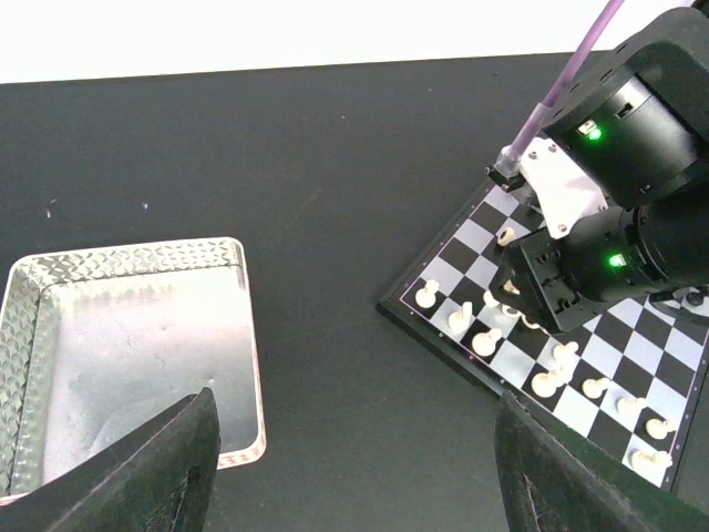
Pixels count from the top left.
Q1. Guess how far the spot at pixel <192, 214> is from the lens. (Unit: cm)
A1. around 42.6 centimeters

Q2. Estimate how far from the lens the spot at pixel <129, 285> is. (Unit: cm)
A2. around 37.5 centimeters

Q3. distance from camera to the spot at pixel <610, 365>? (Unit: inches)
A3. around 15.2 inches

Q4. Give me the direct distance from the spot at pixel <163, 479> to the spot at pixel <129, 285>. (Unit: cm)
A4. around 34.7 centimeters

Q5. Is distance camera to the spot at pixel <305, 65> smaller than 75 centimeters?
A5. yep

